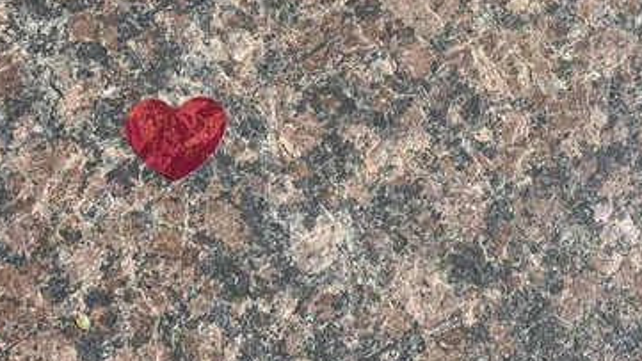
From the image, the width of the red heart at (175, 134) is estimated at 2.6 cm.
